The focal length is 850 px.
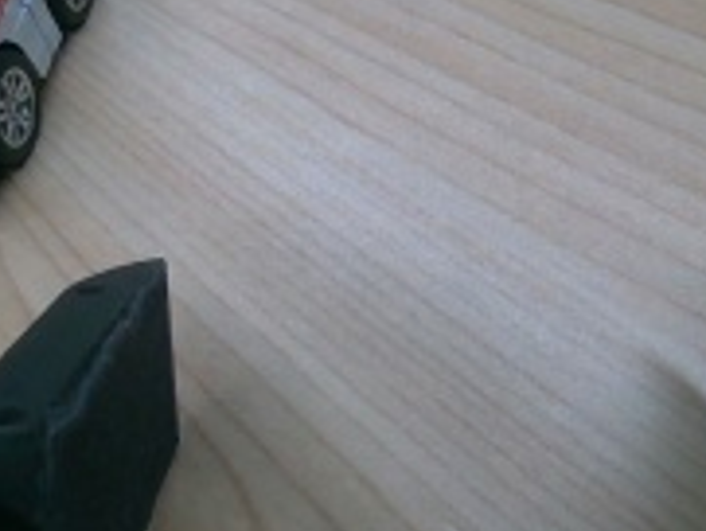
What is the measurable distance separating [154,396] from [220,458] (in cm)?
2.2

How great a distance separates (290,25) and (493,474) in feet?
0.261

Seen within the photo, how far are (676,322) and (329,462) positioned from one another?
0.049m

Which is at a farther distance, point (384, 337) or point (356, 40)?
point (356, 40)

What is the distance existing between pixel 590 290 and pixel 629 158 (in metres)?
0.024

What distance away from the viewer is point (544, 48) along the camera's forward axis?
0.444 feet

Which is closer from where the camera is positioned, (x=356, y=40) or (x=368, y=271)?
(x=368, y=271)

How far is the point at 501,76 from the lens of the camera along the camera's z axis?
0.133 m

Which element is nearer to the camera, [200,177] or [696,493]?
[696,493]

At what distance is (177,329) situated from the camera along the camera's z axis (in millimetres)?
113

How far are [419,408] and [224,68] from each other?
0.209 ft

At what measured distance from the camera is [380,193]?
0.122 metres

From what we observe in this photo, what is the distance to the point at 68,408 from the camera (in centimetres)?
6.5

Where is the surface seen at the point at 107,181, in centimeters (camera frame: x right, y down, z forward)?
(-3.6, -1.2, 12.5)

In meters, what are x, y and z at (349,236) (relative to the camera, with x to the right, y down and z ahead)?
(0.000, -0.004, 0.119)

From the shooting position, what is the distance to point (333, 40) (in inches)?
5.41

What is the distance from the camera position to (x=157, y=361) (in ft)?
0.283

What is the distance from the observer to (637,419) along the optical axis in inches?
4.13

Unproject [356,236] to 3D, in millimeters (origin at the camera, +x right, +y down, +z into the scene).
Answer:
(1, -4, 119)

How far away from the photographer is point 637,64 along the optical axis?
13.3 cm

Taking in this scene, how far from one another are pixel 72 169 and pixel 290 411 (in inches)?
1.99
